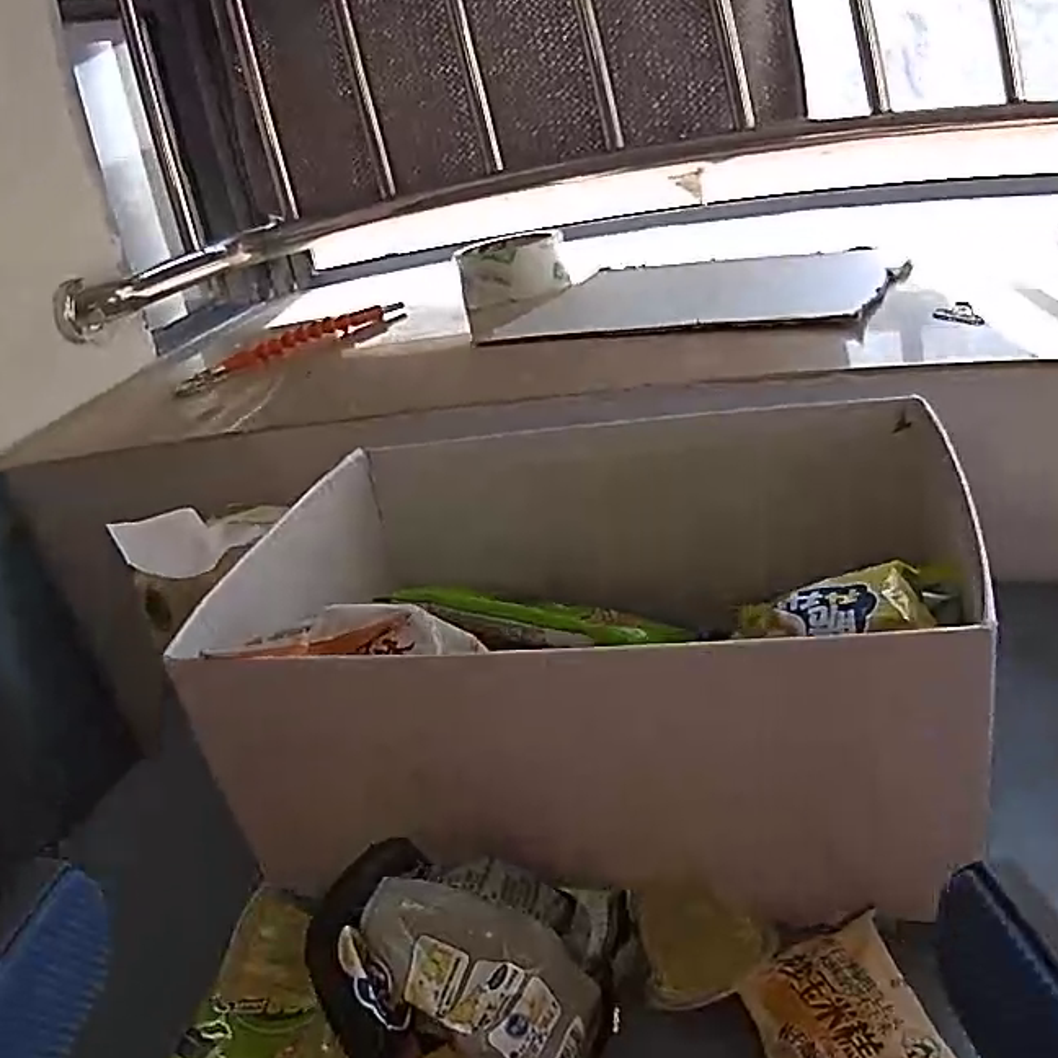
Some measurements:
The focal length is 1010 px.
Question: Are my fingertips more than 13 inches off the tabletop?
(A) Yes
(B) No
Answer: (B)

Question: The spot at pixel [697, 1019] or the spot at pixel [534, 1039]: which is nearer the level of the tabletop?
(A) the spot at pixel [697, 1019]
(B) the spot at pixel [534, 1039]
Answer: (A)

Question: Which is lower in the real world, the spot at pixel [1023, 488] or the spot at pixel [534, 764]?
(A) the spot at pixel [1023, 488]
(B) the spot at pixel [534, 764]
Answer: (A)

